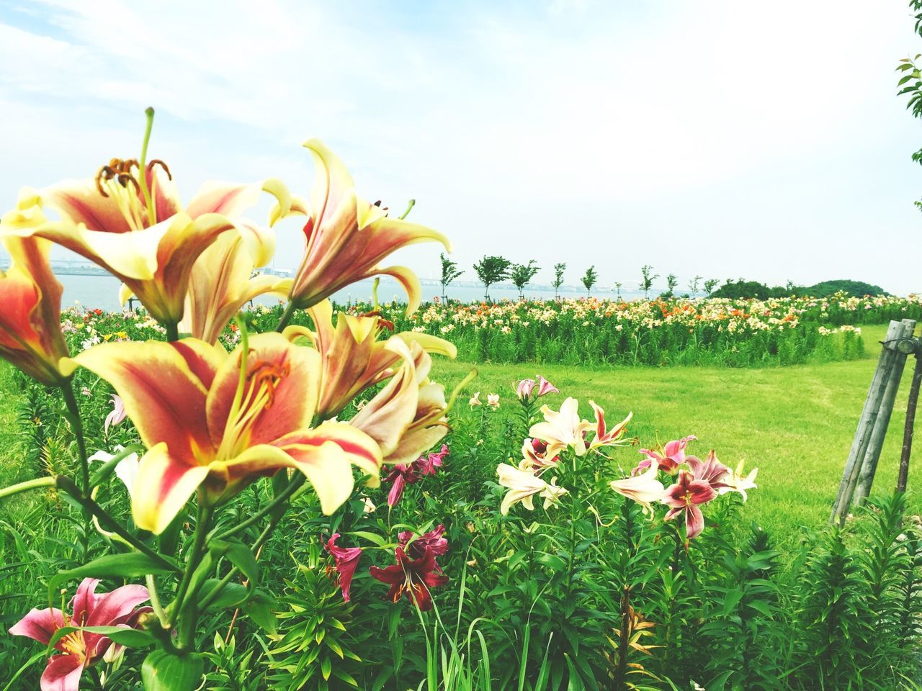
Between the green leaf near (111, 568) and the flower petal near (163, 489), which is further from where the shot was taken?

green leaf

How far does the camera sit from the green stem near (83, 458)? Give it in centimetres.

49.3

Q: distance between the lily flower near (226, 421) and the flower petal near (163, 489)? Give it in centimetres.

7.3

Compute the norm of the vector from the green stem near (83, 458) to the green leaf near (111, 568). Give it in centimetres.

7.7

Taking depth into account, what's the distance between point (341, 366) and point (176, 264)? Give it in centimetres.

14.6

Estimate the distance between the camera and the lily flower near (226, 421). Give it in centimetres.

48.4

